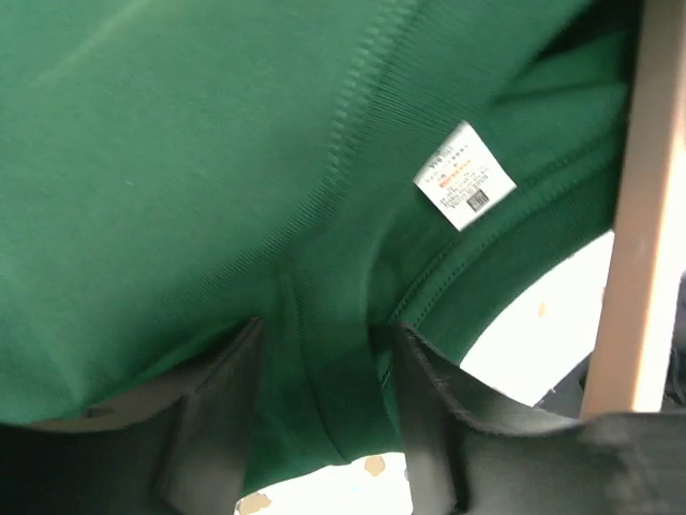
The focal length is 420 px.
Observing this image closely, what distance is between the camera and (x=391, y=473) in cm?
27.3

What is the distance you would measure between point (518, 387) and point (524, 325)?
0.048m

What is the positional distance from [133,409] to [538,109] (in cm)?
12.9

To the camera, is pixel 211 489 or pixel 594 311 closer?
pixel 211 489

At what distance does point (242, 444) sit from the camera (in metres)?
0.112

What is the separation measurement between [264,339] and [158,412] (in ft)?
0.223

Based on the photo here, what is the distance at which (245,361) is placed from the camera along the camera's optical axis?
0.114 meters

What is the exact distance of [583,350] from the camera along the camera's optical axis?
0.354m

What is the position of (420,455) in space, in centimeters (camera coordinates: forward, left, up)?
(8.8, -1.5, -4.1)

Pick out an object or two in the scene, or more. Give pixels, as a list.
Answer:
- t-shirt (193, 160)
- white label (463, 175)

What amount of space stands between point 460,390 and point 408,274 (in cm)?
5.9

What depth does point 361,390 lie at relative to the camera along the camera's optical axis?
0.490 feet

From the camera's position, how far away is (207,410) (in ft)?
0.274

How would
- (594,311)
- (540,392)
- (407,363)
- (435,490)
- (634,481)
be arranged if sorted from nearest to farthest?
1. (634,481)
2. (435,490)
3. (407,363)
4. (540,392)
5. (594,311)

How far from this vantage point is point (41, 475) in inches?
1.70

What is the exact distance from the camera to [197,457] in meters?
0.078

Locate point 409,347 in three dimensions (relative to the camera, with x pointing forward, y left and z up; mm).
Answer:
(113, -16, -23)

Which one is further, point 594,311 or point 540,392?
point 594,311
